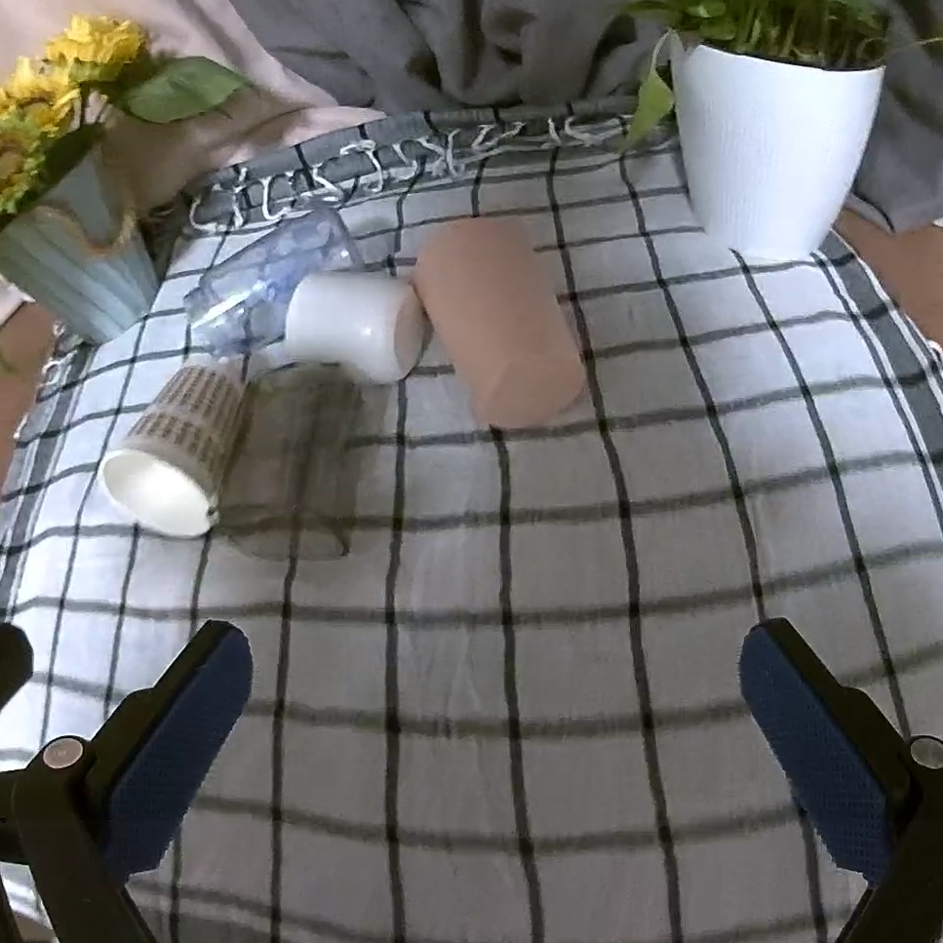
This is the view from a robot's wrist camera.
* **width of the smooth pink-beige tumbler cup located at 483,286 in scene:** 65 mm
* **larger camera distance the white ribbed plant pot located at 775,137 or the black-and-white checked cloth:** The white ribbed plant pot
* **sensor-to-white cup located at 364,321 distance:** 328 mm
